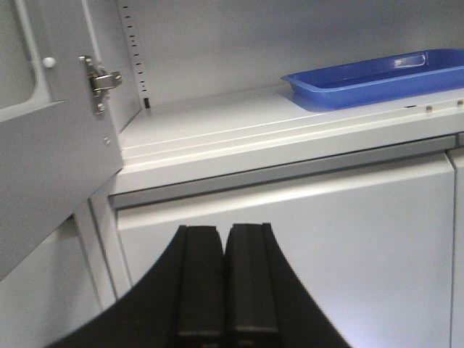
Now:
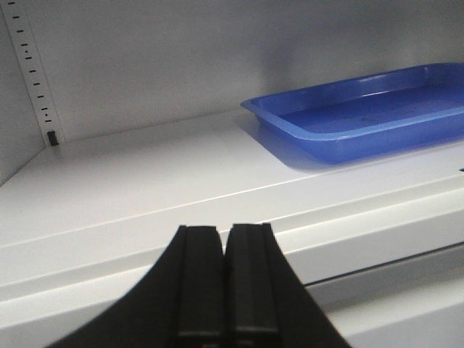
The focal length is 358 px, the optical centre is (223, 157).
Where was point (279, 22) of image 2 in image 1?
[313, 18]
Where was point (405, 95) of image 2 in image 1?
[405, 72]
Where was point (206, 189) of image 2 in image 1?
[256, 122]
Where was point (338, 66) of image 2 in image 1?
[360, 51]
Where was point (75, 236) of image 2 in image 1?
[186, 140]
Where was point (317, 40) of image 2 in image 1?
[343, 32]
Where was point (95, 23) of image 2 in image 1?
[179, 21]
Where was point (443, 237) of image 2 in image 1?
[384, 138]
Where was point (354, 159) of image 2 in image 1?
[347, 104]
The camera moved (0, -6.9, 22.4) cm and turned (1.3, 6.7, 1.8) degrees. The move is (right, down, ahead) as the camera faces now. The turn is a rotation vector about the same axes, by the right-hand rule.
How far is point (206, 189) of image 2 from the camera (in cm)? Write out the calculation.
Match in image 1: (256, 122)
Lens distortion: small
Without the rotation = (256, 122) rotated by (-1.3, -6.7, -1.8) degrees = (213, 130)
Disparity in y = 130 - 189 = -59 px
Pixels from centre = 130 - 157 = -27 px
Depth = (focal length * move down - pixels from centre * move ahead) / disparity = (358 * (-6.9) - (-27) * 22.4) / (-59) = (-2470.2 - (-604.8)) / (-59) = -1865.4 / (-59) = 31.6 cm
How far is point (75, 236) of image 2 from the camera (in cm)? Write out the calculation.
Match in image 1: (186, 140)
Lens distortion: small
Without the rotation = (186, 140) rotated by (-1.3, -6.7, -1.8) degrees = (143, 150)
Disparity in y = 150 - 236 = -86 px
Pixels from centre = 150 - 157 = -7 px
Depth = (focal length * move down - pixels from centre * move ahead) / disparity = (358 * (-6.9) - (-7) * 22.4) / (-86) = (-2470.2 - (-156.8)) / (-86) = -2313.4 / (-86) = 26.9 cm
